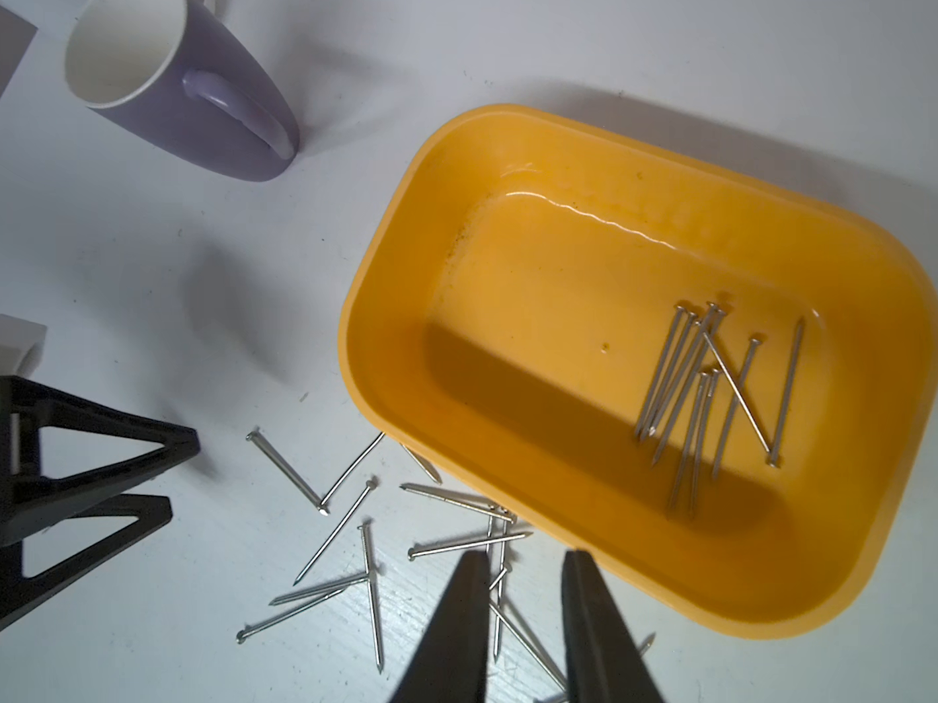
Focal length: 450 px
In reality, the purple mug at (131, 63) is 7 cm wide.
